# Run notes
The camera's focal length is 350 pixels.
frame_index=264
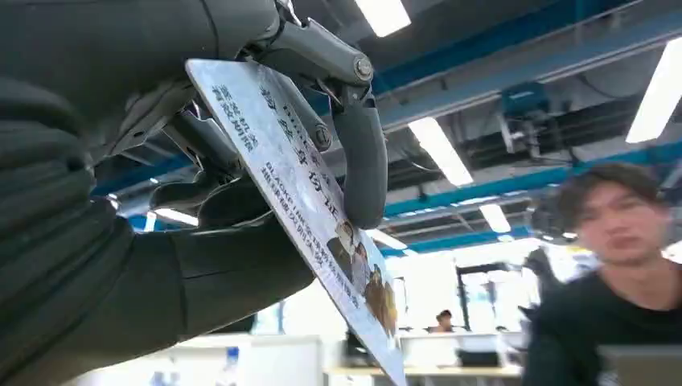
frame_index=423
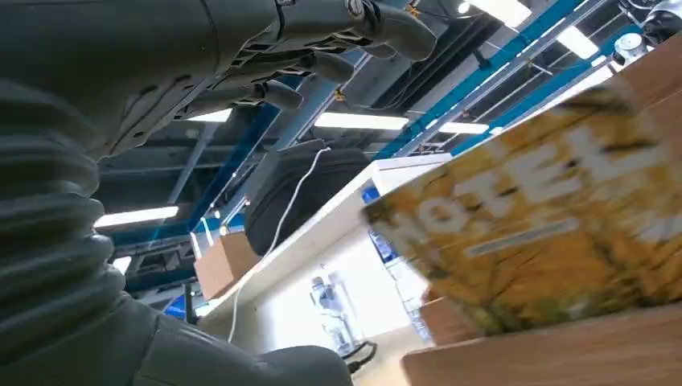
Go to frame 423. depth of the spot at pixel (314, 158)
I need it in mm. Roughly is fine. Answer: Somewhere near 626 millimeters.
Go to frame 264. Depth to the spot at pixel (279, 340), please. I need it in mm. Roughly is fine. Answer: Roughly 574 millimeters.
